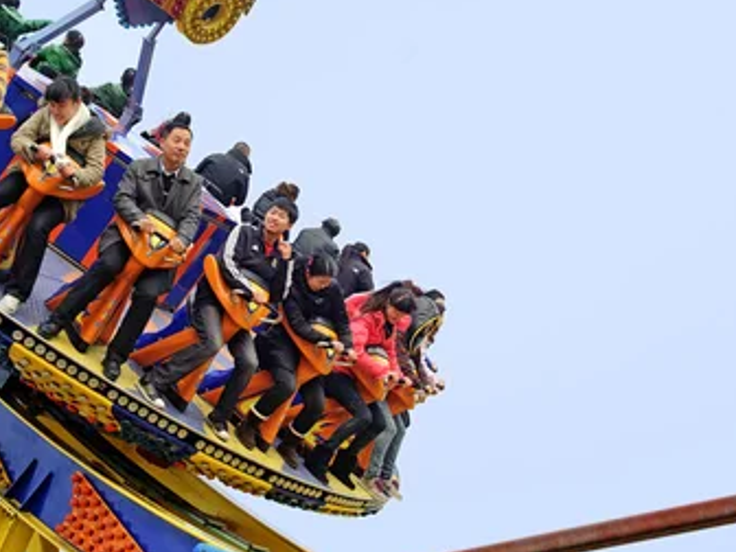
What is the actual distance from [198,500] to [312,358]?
37.5 inches

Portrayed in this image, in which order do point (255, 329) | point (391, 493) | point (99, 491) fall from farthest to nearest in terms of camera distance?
point (391, 493)
point (255, 329)
point (99, 491)

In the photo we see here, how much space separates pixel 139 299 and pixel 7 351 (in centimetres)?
65

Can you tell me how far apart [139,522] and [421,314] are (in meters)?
2.81

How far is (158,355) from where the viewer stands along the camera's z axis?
6.46 meters

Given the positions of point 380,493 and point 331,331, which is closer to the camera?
point 331,331

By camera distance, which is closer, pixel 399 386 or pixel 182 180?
pixel 182 180

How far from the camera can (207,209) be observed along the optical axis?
7388mm

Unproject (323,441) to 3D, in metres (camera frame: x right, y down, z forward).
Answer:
(-0.26, 0.96, 7.56)

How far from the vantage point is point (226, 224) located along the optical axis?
742cm

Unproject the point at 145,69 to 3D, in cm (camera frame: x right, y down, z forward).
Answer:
(-158, -147, 922)

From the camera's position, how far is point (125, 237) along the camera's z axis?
595cm

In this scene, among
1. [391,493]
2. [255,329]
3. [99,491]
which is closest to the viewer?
[99,491]

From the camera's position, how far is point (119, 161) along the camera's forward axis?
6911 mm

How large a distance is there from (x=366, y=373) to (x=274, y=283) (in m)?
0.96

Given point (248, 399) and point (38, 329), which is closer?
point (38, 329)

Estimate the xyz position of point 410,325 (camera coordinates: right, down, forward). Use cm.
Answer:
(25, 30, 787)

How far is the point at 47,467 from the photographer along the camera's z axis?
239 inches

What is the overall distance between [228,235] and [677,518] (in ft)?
15.4

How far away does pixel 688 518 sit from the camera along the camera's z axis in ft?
7.82

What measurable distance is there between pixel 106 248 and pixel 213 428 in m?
1.14

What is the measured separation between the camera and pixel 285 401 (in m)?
6.89

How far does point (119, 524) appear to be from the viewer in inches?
227
